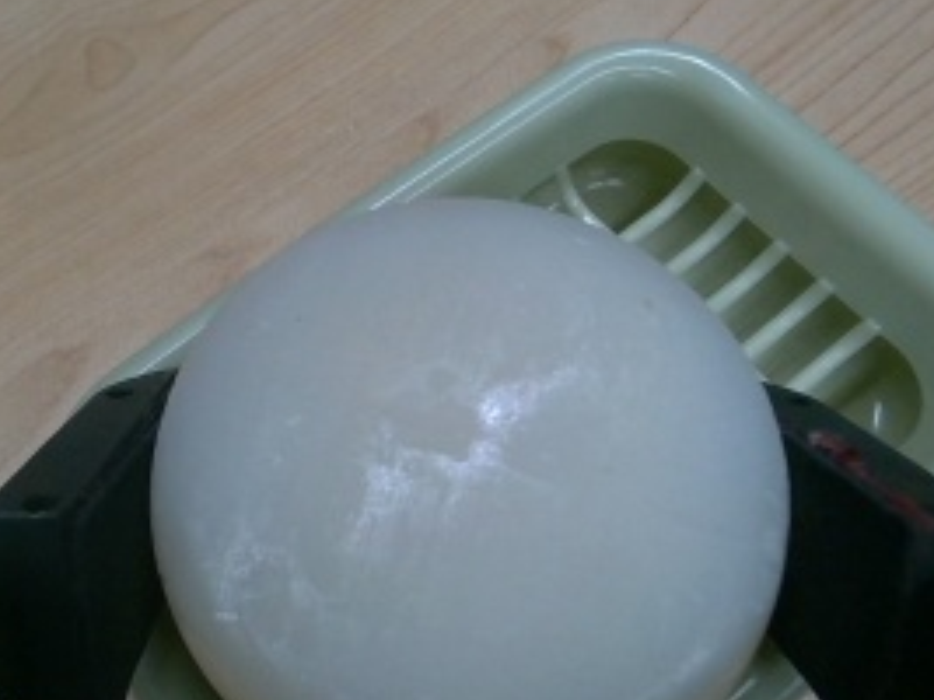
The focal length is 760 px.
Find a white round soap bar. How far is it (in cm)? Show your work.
Pixel: (470, 488)
Edge pixels: (155, 497), (785, 497)
Size in pixels = 785 - 155 = 630 px
Real size ≈ 6.1 cm
Depth = focal length × real size / size in pixels = 760 × 6.1 / 630 = 7.4 cm
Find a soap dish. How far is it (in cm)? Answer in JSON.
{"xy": [641, 141], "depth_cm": 12.6}
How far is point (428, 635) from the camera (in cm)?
6.5
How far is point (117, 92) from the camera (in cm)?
16.3
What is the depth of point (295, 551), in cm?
6.8
